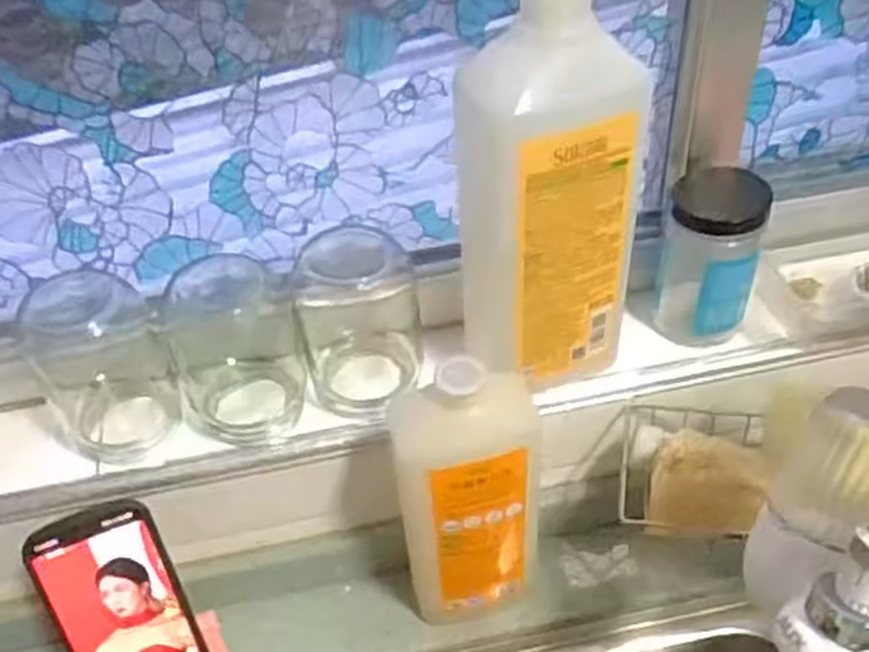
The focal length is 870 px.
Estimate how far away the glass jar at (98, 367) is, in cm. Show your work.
Endpoints: (52, 276), (141, 460)
True span: about 13.1 cm
Span in pixels = sqrt((141 - 52)^2 + (460 - 276)^2) = 204 px
Depth = focal length * true span / span in pixels = 870 * 13.1 / 204 = 55.9 cm
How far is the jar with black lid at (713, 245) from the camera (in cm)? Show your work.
Endpoints: (727, 166), (695, 346)
True span: about 12.4 cm
Span in pixels = sqrt((727 - 695)^2 + (346 - 166)^2) = 183 px
Depth = focal length * true span / span in pixels = 870 * 12.4 / 183 = 59.0 cm
